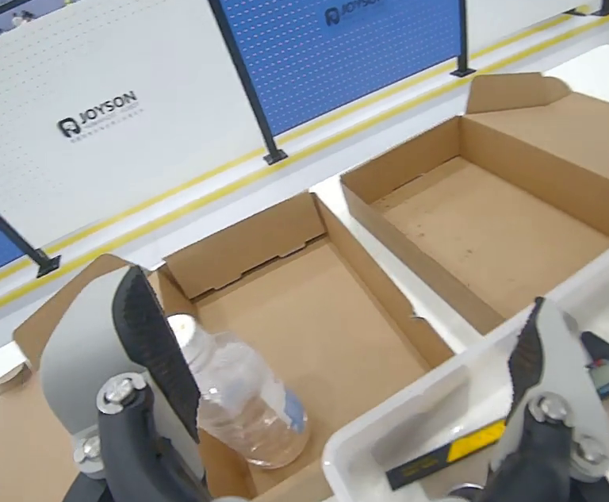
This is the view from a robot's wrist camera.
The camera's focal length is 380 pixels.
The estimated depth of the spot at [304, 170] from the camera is 2302 mm.
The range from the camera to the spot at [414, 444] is 297 mm.
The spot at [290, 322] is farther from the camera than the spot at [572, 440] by 375 mm.
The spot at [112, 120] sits 2091 mm from the camera.
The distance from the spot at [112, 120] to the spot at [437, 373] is 2253 mm.
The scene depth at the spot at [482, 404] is 310 mm.
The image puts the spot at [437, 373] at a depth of 250 mm.
